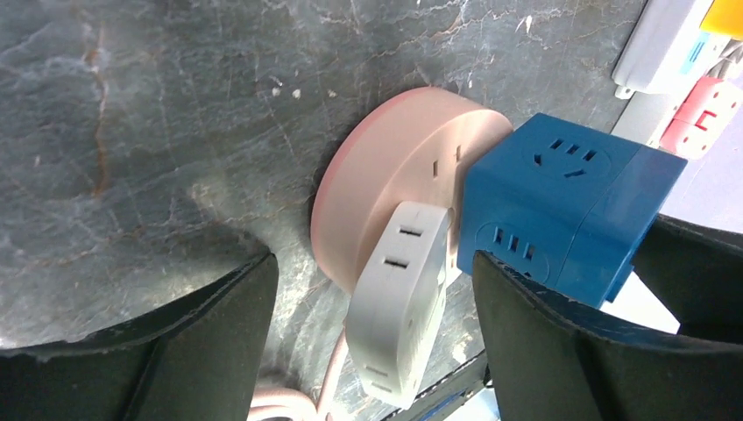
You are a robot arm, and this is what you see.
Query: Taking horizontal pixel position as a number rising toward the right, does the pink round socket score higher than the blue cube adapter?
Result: no
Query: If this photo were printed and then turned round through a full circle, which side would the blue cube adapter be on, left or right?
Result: right
